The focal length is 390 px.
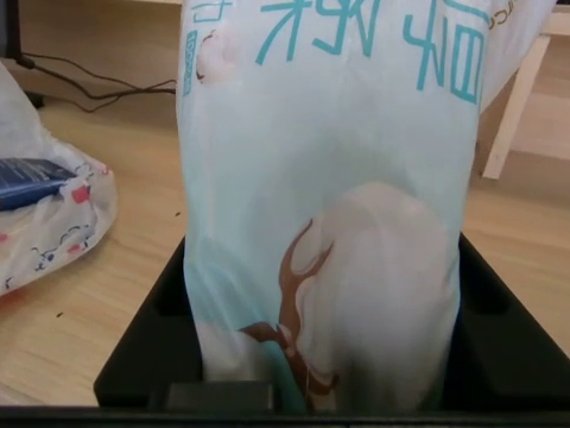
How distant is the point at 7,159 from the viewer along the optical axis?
0.406 metres

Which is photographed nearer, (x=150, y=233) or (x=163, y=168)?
(x=150, y=233)

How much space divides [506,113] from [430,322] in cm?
42.3

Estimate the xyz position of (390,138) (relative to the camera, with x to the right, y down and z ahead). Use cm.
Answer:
(1.9, -1.3, 6.9)

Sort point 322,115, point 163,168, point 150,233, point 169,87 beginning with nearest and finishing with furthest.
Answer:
point 322,115 < point 150,233 < point 163,168 < point 169,87

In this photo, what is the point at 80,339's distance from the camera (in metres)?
0.259

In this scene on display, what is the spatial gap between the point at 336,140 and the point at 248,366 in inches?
1.78

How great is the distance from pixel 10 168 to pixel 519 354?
454mm

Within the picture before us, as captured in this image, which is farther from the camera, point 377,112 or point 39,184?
point 39,184

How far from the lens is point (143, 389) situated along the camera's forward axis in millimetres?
66

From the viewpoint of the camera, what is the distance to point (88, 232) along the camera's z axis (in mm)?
324

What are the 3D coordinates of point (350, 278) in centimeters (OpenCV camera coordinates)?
(1.2, 1.2, 7.1)

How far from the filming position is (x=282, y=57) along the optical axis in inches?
2.64

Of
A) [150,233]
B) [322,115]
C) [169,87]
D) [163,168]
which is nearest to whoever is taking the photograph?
[322,115]

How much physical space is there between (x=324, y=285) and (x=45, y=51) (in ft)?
2.779

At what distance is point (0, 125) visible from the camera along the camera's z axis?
41.7 centimetres

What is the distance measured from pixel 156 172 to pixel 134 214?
0.084m

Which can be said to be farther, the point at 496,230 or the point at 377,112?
the point at 496,230

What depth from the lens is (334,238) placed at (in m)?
0.071

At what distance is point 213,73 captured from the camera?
71 mm

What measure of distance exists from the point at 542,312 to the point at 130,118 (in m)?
0.560

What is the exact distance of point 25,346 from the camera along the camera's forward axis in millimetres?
253

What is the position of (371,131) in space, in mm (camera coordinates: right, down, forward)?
(15, -14, 68)
